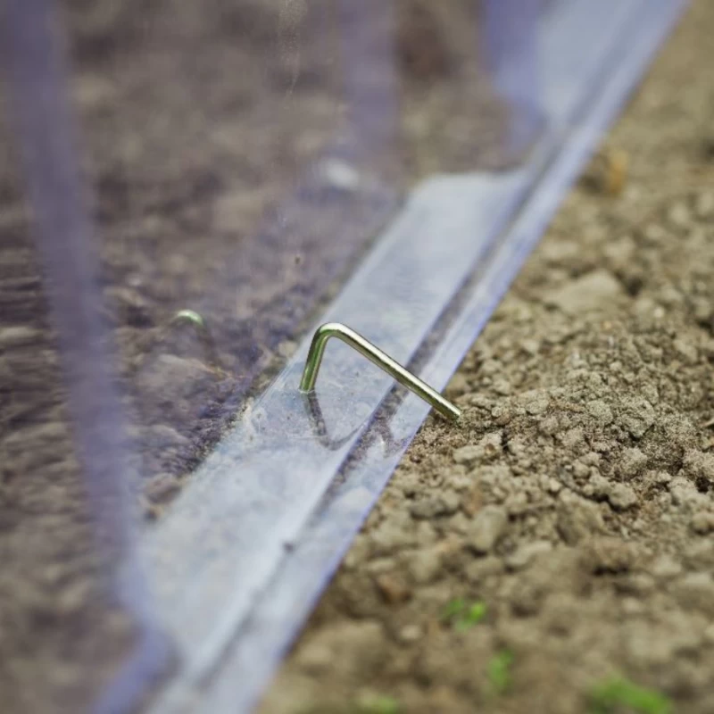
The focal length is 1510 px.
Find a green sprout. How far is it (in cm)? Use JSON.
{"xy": [501, 671], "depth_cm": 32.9}
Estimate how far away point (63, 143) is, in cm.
38.6
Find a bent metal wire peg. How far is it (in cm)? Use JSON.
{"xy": [373, 358], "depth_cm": 40.1}
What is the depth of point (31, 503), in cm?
36.0
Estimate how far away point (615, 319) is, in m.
0.447
